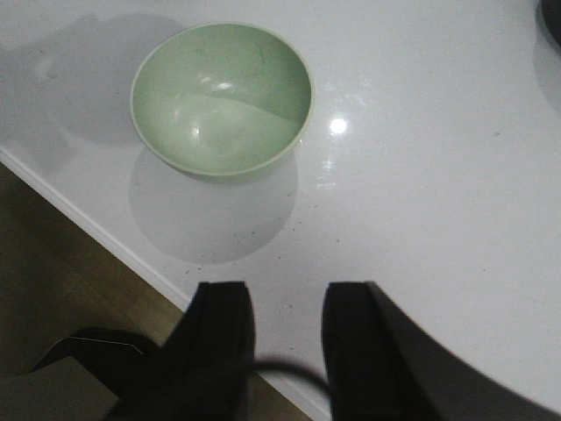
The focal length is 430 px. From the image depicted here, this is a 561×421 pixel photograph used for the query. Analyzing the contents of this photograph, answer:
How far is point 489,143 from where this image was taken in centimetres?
36.9

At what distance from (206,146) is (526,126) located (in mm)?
274

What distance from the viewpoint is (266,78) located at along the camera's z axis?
13.89 inches

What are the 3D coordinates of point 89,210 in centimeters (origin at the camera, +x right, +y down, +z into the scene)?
(-14.9, 0.8, 34.4)

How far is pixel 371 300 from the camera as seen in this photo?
102 millimetres

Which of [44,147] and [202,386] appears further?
[44,147]

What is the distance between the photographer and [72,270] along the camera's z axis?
1061mm

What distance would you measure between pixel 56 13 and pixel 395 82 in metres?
0.332

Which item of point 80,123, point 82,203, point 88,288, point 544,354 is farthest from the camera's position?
point 88,288

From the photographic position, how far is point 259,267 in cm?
32.7

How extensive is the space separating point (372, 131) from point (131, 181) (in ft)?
0.677

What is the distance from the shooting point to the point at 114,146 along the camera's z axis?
0.366 meters

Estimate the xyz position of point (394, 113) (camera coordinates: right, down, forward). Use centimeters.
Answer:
(10.3, -7.6, 38.1)

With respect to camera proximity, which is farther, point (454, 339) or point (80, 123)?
point (80, 123)

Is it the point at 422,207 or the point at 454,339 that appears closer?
the point at 454,339

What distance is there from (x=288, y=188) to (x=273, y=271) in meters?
0.070

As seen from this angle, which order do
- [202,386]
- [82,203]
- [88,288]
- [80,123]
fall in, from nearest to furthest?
[202,386] < [82,203] < [80,123] < [88,288]

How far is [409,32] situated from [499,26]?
8.7 centimetres

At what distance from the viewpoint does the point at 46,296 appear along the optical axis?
103.7cm

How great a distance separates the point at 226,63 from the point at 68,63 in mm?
158

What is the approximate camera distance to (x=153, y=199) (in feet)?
1.139

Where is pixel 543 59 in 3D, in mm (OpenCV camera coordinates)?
(247, -131, 405)

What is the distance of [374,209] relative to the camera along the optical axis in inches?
13.60
